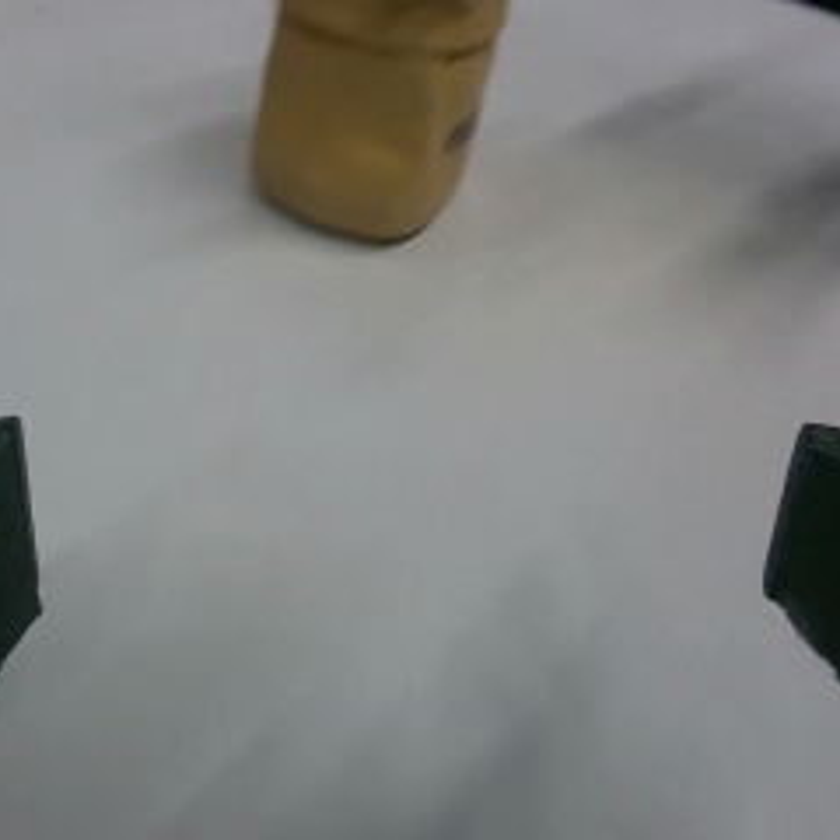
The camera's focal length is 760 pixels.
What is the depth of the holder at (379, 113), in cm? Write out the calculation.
Physical size ~ 6.6 cm
Edge pixels: (265, 84), (474, 129)
Apparent size = sqrt((474 - 265)**2 + (129 - 84)**2) = 214 px
Depth = focal length * physical size / apparent size = 760 * 6.6 / 214 = 23.4 cm
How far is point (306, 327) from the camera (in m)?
0.21
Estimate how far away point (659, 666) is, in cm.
15.5
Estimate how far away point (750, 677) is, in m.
0.16
